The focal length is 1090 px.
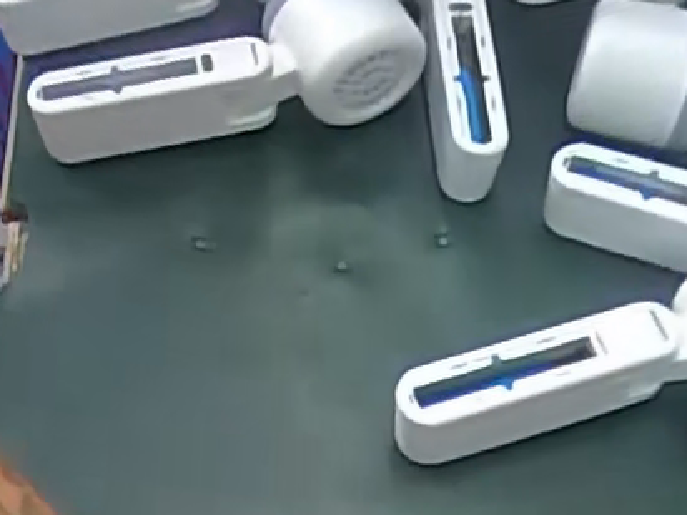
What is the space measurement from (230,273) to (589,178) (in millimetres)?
146

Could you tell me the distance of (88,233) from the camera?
44.8cm

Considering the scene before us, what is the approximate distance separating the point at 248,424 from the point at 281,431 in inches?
0.51

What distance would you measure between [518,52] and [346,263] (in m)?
0.135

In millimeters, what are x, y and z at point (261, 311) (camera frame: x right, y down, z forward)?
(-33, 21, 433)

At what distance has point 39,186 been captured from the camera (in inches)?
17.79

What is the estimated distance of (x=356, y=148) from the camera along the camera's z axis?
0.479 metres

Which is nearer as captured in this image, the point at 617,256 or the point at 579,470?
the point at 579,470

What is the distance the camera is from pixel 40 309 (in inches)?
16.85

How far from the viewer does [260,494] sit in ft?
1.311

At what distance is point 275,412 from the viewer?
16.28 inches

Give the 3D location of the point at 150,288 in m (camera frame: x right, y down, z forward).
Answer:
(-0.078, 0.012, 0.437)

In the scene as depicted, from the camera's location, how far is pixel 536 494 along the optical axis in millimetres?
399

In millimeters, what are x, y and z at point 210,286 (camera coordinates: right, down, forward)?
(-54, 12, 439)

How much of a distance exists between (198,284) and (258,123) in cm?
7.9

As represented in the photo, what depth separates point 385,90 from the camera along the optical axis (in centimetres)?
46.9

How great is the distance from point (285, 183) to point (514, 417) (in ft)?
0.472

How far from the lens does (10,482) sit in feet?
1.086

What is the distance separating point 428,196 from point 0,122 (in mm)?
681

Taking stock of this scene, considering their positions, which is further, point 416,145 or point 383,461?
point 416,145
